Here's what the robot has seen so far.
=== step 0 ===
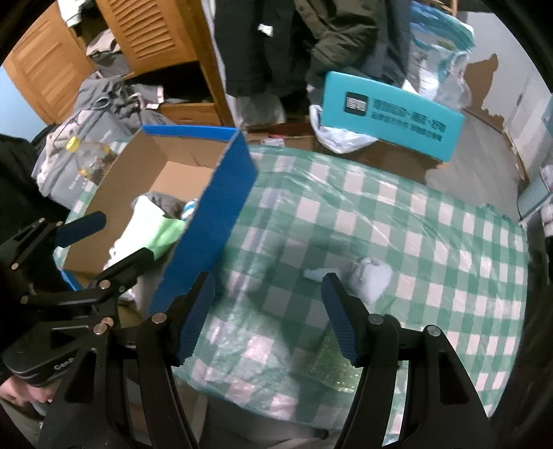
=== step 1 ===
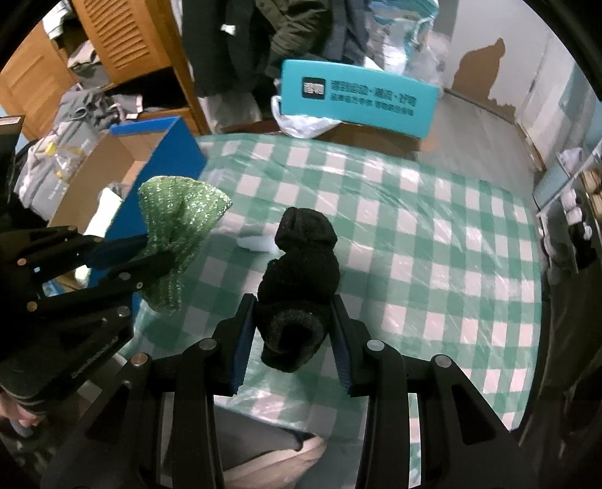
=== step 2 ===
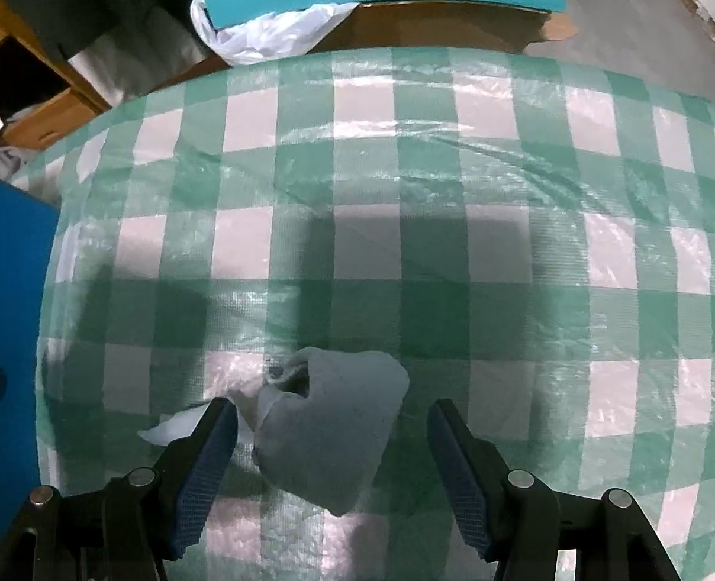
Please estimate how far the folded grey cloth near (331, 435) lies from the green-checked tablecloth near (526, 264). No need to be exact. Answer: 109mm
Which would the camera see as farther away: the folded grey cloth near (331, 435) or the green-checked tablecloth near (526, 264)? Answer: the green-checked tablecloth
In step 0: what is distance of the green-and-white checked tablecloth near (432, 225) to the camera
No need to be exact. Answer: 272mm
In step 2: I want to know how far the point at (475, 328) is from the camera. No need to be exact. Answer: 148mm
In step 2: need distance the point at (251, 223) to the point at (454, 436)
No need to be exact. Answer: 128mm
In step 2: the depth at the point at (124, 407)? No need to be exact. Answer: 150mm
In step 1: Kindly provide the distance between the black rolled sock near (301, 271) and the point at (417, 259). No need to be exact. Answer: 240mm
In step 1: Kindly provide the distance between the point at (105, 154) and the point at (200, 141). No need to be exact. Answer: 211mm
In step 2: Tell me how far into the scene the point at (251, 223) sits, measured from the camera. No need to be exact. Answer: 166mm
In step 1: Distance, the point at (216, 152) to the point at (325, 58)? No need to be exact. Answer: 329mm
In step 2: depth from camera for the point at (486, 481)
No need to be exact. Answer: 74mm
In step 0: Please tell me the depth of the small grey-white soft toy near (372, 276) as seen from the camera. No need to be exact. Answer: 224mm
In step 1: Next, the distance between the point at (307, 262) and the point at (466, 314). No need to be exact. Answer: 277mm
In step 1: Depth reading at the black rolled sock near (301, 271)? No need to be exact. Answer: 107mm
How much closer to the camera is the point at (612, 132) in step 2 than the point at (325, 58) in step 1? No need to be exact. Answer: 255mm
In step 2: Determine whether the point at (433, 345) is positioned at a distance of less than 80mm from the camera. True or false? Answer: false
